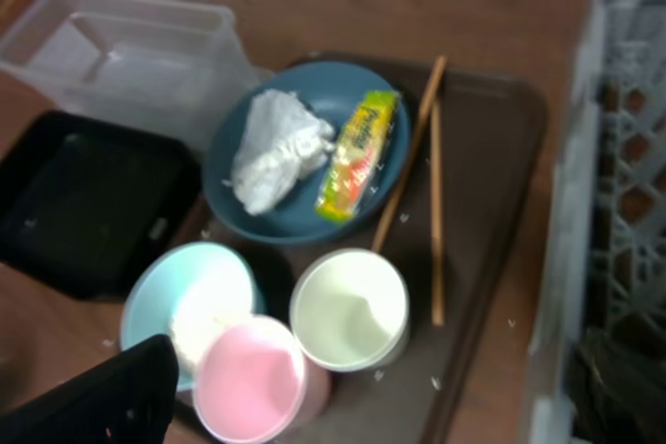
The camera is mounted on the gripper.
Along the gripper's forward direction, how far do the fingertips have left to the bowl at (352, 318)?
The bowl at (352, 318): 19.1 centimeters.
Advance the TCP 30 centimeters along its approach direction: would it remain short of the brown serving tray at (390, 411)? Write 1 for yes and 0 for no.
0
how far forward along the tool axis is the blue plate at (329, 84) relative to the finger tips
Still 36.6 centimeters.
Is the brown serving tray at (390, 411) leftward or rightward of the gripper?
The answer is right.
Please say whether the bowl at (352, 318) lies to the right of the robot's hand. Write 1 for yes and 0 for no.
0
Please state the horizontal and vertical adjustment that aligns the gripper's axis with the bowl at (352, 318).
It's 1.3 centimeters to the left and 13.7 centimeters down.
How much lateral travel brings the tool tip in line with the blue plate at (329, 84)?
4.0 centimeters to the left, more or less.
